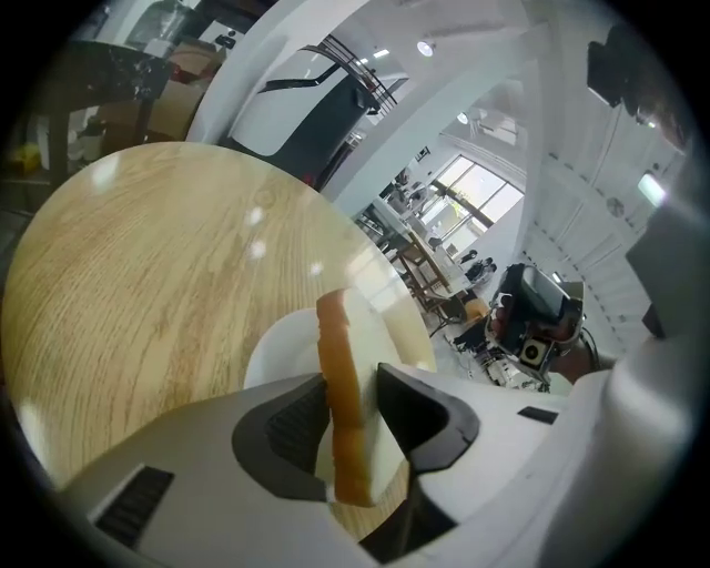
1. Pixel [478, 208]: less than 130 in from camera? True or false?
false
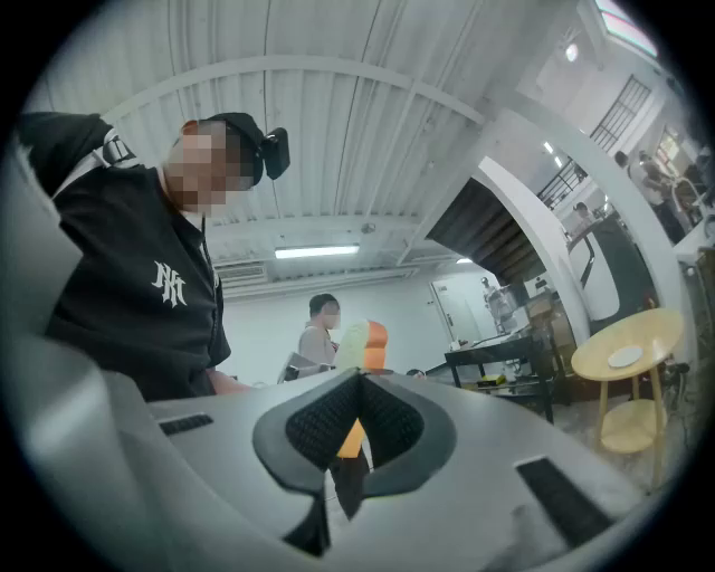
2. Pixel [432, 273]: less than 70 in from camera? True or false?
false
